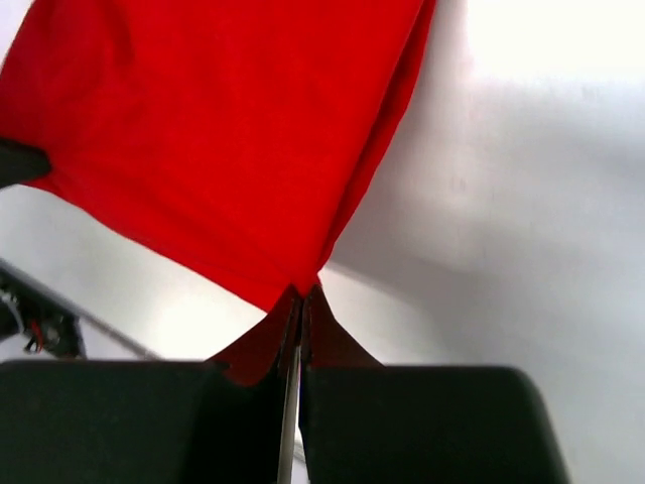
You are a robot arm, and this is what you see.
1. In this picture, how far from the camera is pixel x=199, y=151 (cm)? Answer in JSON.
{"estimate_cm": 21.1}
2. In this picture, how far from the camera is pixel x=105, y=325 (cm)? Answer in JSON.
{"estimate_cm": 41.0}
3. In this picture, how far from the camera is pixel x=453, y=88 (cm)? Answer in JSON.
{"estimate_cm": 17.2}
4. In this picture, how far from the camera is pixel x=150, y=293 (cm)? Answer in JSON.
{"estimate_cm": 34.6}
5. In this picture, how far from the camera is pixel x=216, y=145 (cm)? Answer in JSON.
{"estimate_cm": 20.8}
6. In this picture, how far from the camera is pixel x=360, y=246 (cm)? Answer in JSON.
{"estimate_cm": 22.5}
